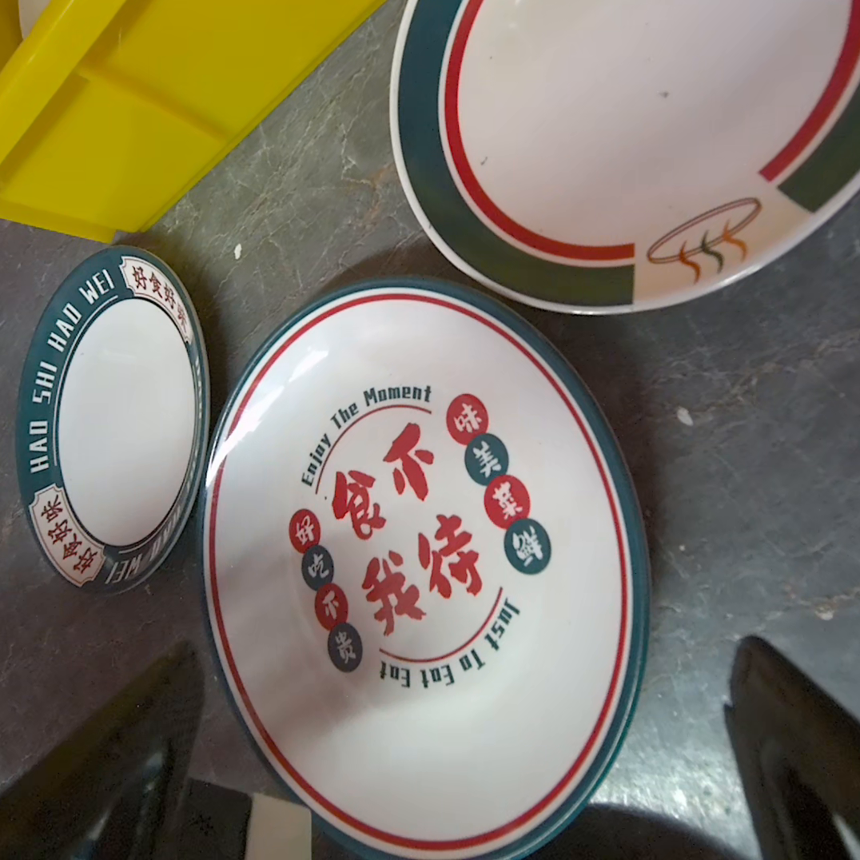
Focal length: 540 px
[INFO] jaws-to-plate @ <668, 70> translation: Right by 70 mm, up by 92 mm, forward by 144 mm
